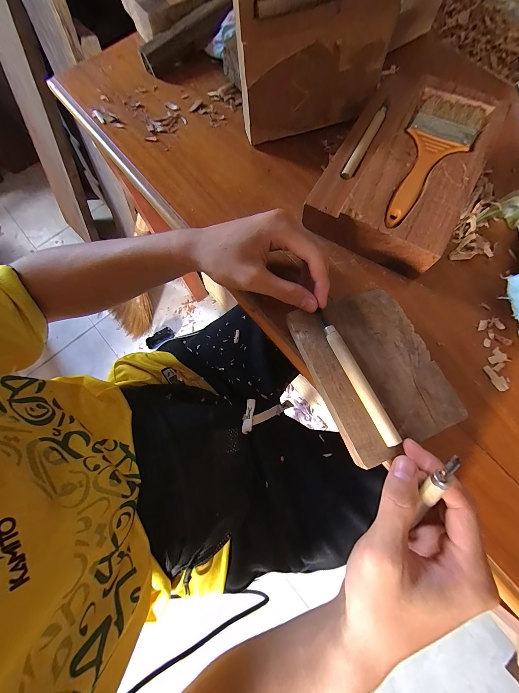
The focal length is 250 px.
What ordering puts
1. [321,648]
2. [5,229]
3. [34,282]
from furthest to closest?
[5,229] → [34,282] → [321,648]

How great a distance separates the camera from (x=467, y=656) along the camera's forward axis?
0.723m

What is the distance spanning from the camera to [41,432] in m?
0.239

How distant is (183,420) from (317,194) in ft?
1.002

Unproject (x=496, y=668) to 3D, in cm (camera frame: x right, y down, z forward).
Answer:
(68.7, 93.4, 73.3)

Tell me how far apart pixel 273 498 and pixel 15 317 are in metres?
0.368

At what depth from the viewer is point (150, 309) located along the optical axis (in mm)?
1012

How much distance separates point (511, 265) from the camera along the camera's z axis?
280 mm

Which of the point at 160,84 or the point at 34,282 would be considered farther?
the point at 160,84

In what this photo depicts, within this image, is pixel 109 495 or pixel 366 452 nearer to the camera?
pixel 366 452

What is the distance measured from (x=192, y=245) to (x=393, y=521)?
0.261m

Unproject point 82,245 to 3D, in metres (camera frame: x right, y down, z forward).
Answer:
(-0.194, -0.111, 0.277)

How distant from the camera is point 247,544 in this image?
0.329m

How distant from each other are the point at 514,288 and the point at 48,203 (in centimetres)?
170.2

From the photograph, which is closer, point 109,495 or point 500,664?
point 109,495

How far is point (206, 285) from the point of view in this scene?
0.996 meters

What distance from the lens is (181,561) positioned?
29.6 cm

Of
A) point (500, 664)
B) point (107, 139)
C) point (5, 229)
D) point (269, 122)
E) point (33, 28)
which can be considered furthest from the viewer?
point (5, 229)

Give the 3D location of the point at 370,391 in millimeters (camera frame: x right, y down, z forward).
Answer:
(90, 36, 205)

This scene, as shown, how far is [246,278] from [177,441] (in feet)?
0.699

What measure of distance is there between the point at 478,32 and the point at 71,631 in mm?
1049

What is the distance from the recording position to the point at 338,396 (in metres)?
0.214

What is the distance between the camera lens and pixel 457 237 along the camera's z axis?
0.947 ft
